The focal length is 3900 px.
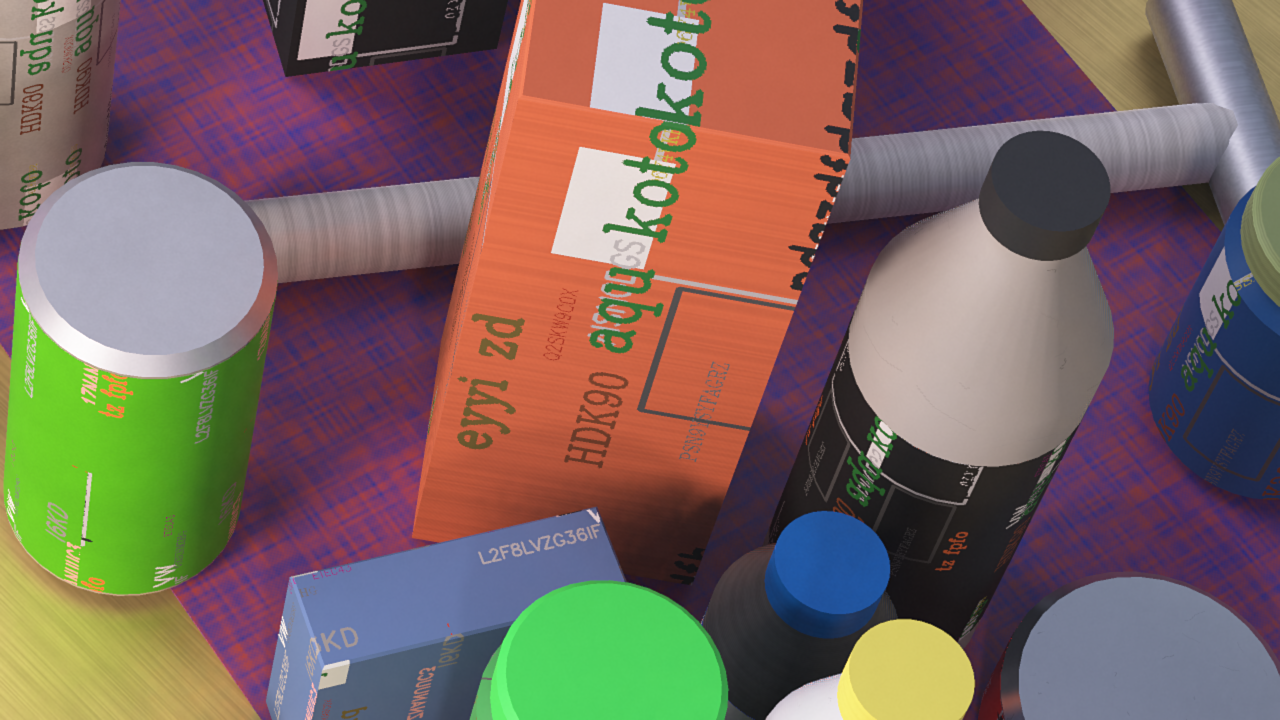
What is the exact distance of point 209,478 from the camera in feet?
3.395

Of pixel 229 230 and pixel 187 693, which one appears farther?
pixel 187 693

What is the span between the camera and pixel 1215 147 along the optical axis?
119.9cm

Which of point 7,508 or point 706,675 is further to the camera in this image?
point 7,508

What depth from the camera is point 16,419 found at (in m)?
1.033

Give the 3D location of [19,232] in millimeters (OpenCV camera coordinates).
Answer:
(-181, -37, 1135)

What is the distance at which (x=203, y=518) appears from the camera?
1.053 metres

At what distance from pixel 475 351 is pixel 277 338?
0.420 feet

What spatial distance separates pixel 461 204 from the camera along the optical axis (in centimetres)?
113.6

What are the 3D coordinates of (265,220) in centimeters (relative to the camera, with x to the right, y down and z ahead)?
(-10.8, -4.0, 112.1)

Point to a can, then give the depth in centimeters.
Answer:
(135, 375), 97.8 centimeters

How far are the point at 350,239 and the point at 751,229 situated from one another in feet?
0.652

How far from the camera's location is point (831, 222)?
1176 millimetres

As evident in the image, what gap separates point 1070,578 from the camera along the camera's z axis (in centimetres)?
113.3

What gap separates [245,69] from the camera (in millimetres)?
1180

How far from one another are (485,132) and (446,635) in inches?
8.88

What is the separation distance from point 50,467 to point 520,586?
0.129 meters

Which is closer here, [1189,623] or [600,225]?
[600,225]
